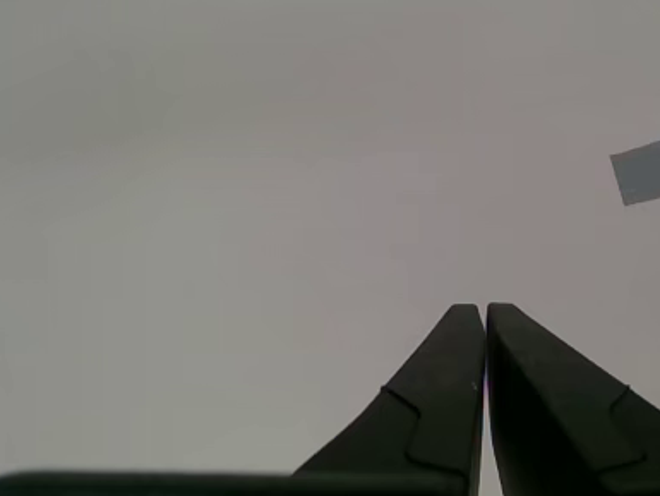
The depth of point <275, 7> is 31 cm.
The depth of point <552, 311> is 27 cm.
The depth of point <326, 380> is 30 cm.
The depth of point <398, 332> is 29 cm.
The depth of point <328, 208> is 30 cm.
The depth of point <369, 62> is 30 cm.
